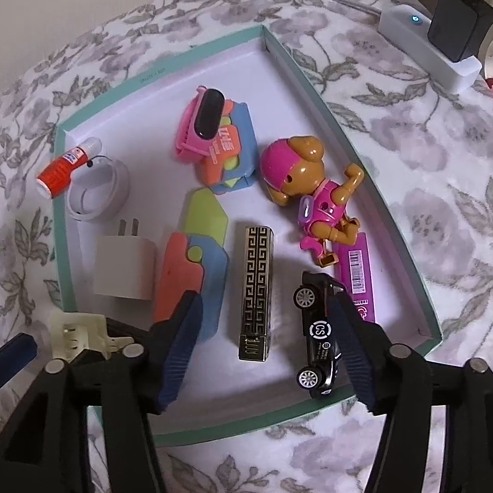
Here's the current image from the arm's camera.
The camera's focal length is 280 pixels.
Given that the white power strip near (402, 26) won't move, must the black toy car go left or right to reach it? right
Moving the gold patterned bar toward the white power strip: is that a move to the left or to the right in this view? right
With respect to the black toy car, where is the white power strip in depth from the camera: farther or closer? farther
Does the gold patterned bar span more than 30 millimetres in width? no
